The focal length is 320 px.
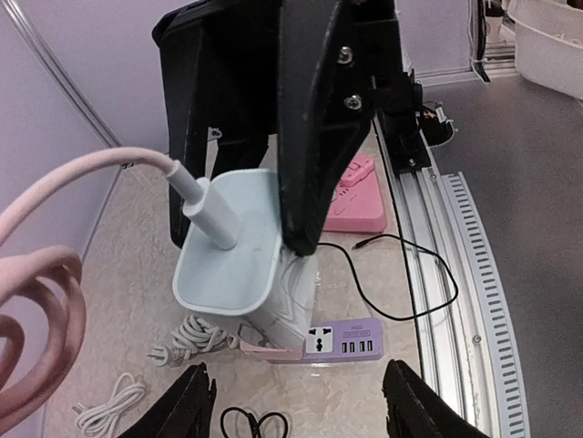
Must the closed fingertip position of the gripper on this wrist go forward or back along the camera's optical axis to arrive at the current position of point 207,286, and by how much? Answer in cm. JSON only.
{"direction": "back", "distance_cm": 2.2}

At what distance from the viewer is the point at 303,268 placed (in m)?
0.087

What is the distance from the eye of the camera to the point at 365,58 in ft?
0.353

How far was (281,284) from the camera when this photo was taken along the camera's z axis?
73 mm

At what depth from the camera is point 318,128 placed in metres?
0.081

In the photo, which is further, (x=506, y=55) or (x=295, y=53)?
(x=506, y=55)

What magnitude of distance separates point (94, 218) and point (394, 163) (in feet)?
2.481

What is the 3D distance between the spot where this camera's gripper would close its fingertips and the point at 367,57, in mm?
116

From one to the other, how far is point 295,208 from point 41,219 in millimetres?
781

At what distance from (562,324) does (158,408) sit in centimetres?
46.8

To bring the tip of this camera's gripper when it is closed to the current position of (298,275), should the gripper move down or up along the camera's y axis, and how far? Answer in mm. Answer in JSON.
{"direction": "up", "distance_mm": 36}

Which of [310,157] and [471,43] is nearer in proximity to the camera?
[310,157]

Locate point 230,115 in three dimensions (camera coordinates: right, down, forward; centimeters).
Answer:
(-2.5, -4.2, 12.5)

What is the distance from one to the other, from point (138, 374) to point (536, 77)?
1.012 metres

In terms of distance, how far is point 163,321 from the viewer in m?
0.504

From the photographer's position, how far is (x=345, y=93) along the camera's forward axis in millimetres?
107

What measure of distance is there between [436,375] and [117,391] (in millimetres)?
476

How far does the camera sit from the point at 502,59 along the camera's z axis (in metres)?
0.649

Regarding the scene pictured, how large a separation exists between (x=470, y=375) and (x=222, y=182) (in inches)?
15.36

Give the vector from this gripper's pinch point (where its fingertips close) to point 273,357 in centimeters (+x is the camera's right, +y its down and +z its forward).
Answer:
(-2.4, 11.8, 27.8)

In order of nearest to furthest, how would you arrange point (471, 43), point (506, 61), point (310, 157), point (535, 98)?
point (310, 157), point (535, 98), point (471, 43), point (506, 61)

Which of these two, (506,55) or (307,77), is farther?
(506,55)

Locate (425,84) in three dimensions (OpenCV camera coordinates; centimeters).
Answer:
(31.2, -31.5, 66.3)

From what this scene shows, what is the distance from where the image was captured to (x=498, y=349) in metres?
0.325

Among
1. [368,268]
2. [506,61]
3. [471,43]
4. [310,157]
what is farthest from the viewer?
[506,61]

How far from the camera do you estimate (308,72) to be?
78mm

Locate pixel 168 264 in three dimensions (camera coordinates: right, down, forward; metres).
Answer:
(-0.236, 0.085, 0.578)
